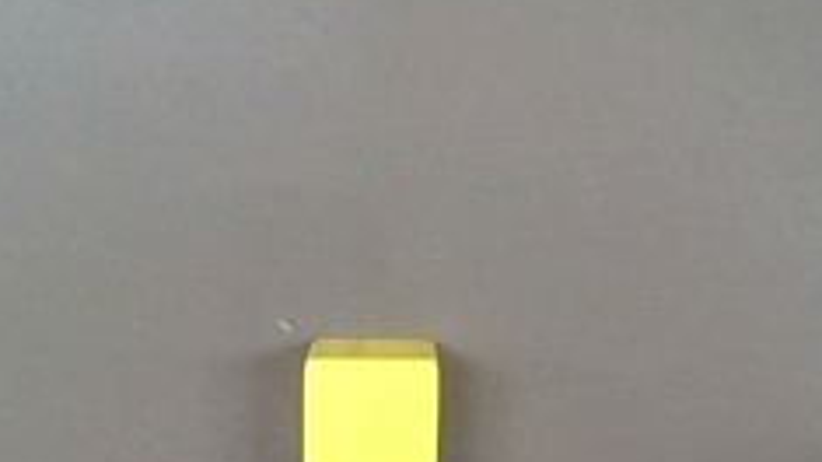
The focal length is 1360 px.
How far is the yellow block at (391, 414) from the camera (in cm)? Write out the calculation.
True span ~ 4.9 cm
Opposite edges: (306, 414), (438, 414)
Span in pixels = 438 - 306 = 132 px
Depth = focal length * true span / span in pixels = 1360 * 4.9 / 132 = 50.5 cm
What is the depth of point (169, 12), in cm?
53.3
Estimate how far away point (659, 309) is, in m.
0.55
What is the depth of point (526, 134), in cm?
53.7
